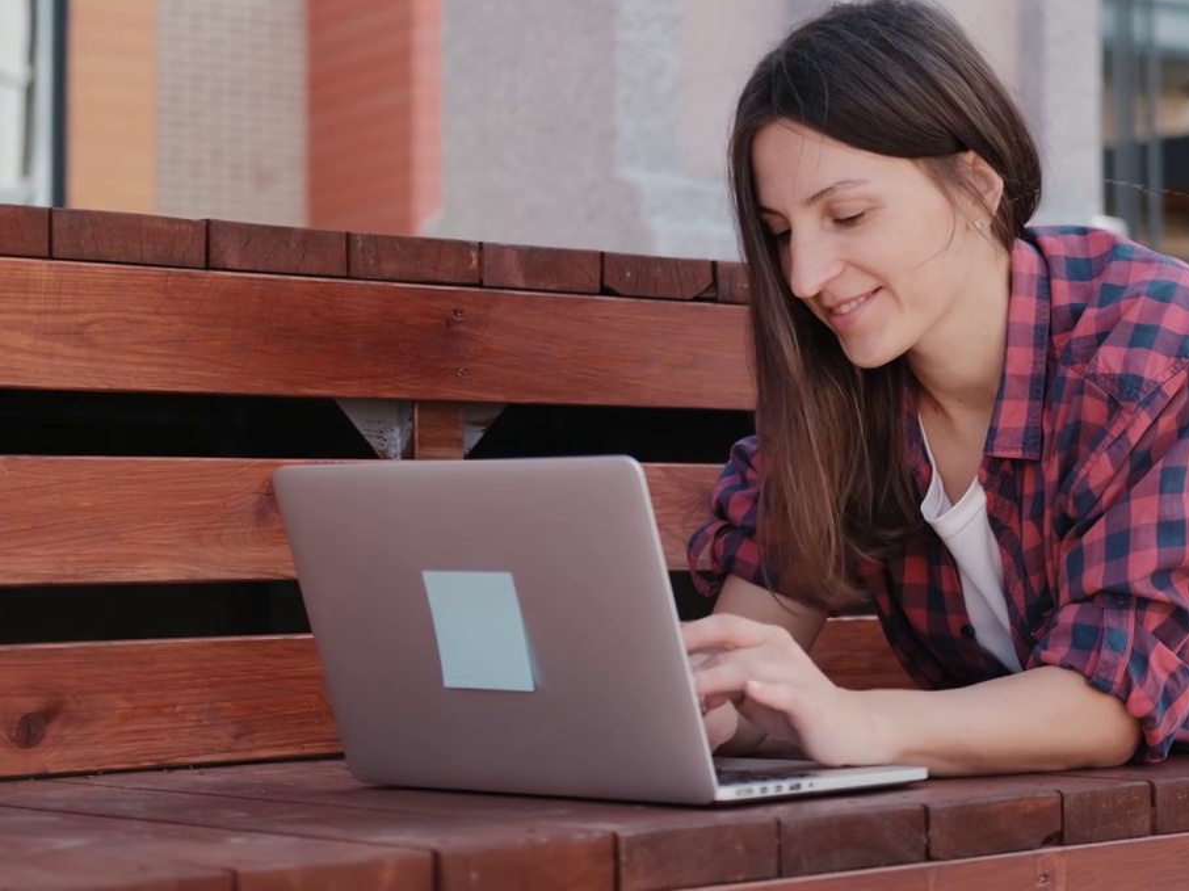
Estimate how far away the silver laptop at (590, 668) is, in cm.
247.4
